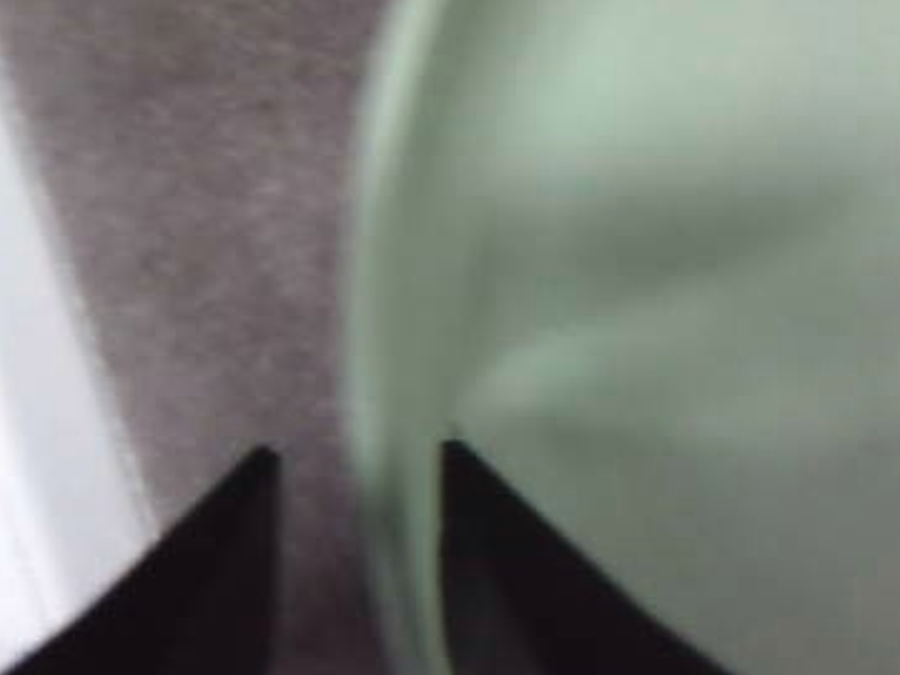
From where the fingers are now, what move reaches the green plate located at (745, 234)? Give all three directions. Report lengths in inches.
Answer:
right by 2.0, then up by 0.6, then forward by 1.4
